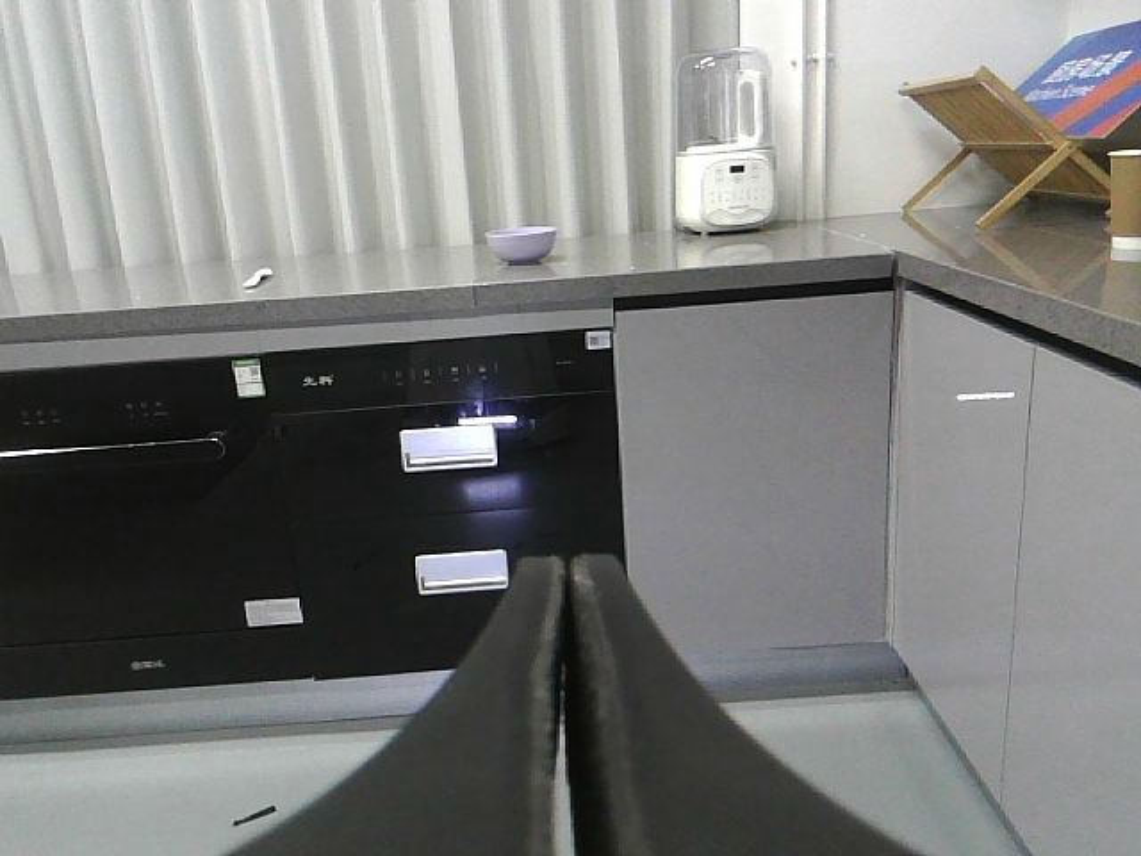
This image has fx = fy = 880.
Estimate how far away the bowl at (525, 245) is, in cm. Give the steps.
Physical span ≈ 11.2 cm
Endpoints: (489, 245), (551, 245)
Apparent span = 551 - 489 = 62 px
Distance from the camera = focal length · physical span / apparent span = 880 · 11.2 / 62 = 159.0 cm
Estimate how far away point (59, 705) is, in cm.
165.7
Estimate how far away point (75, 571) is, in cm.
156.0
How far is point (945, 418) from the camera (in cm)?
128.8
